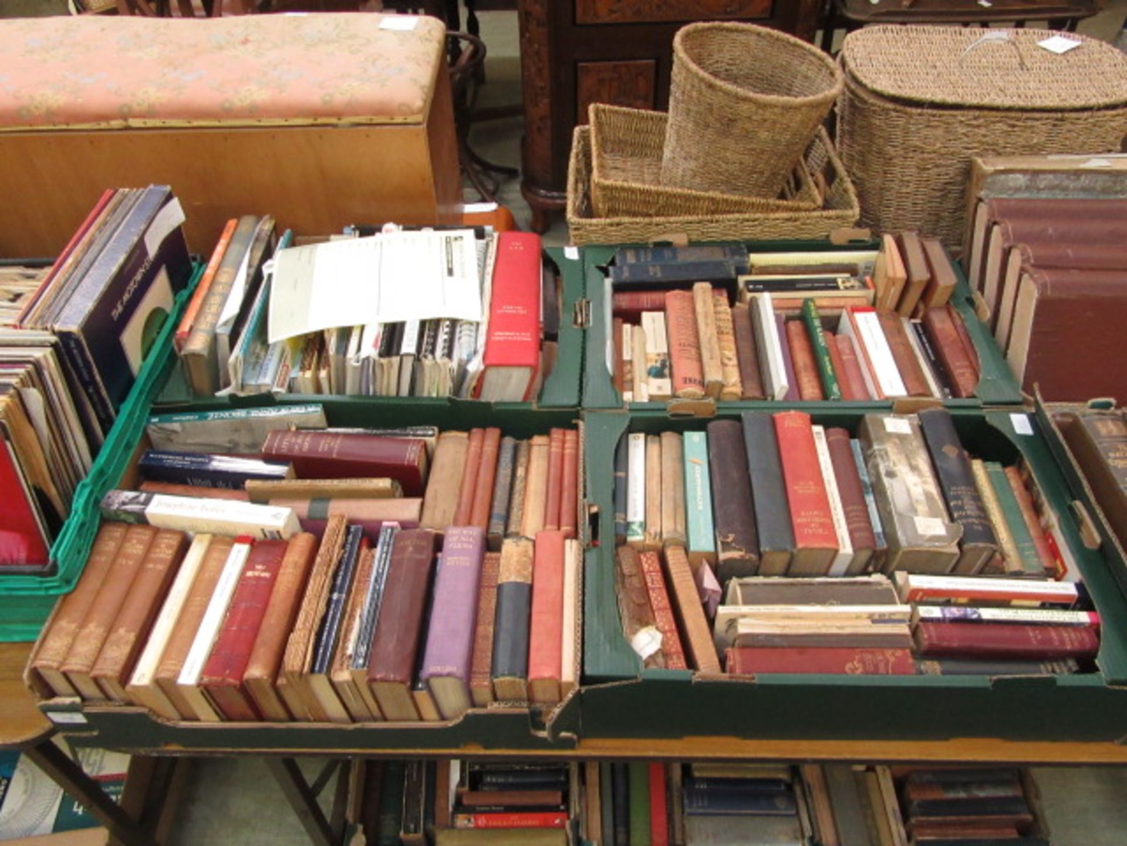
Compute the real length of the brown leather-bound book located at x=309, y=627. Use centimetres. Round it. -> about 22 centimetres
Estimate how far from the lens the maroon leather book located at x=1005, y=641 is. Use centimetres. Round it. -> about 113 centimetres
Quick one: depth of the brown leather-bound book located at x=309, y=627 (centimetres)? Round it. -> about 113 centimetres
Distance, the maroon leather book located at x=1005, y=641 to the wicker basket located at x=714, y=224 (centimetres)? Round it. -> about 71 centimetres
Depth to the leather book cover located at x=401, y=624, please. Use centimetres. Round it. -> about 113 centimetres
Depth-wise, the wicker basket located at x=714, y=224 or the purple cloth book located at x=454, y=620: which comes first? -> the purple cloth book
